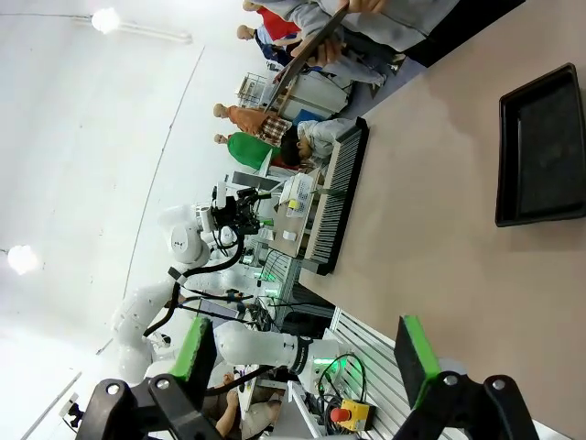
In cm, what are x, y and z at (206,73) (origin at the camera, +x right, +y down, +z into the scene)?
(-161.3, -279.7, 538.5)

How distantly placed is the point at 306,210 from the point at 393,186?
1.42 m

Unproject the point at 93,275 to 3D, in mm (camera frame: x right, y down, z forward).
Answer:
(-3416, 801, 4826)

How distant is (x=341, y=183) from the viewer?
3.307 feet

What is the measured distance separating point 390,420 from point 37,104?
260.17 inches

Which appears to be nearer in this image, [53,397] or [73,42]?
[53,397]

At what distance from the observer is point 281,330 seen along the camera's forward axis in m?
2.13

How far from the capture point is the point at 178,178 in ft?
17.24

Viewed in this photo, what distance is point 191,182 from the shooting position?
5340mm

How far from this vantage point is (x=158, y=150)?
5114 mm

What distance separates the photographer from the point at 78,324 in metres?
4.70

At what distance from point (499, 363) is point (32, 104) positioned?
6.76m

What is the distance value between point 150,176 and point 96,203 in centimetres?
105.4

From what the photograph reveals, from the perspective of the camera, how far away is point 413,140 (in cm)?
67.4

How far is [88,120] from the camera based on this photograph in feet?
15.43

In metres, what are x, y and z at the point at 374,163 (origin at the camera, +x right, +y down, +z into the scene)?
(0.212, -0.174, 0.860)

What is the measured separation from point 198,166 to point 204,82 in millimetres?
1577

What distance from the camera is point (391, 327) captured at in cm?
57.0

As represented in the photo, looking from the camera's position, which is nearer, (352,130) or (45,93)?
(352,130)

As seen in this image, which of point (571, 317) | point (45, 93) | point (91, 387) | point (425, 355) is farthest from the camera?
point (45, 93)

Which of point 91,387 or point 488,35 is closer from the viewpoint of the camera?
point 488,35

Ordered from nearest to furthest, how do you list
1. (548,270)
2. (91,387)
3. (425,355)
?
(425,355), (548,270), (91,387)

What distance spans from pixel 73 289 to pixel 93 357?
1.41m
